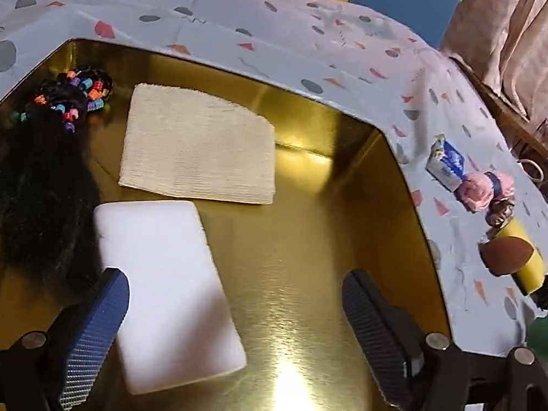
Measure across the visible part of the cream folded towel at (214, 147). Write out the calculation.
True size ≈ 10.3 cm
Opposite edges: (125, 135), (274, 156)
Apparent size = √((274 − 125)² + (156 − 135)²) = 150 px
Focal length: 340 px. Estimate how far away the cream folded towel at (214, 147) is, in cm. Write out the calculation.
Distance = focal length × true size ÷ apparent size = 340 × 10.3 ÷ 150 = 23.3 cm
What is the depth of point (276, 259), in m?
0.21
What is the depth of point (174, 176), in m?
0.21
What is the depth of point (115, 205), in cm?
16.7
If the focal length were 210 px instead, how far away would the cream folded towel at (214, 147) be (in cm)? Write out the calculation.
Distance = focal length × true size ÷ apparent size = 210 × 10.3 ÷ 150 = 14.4 cm
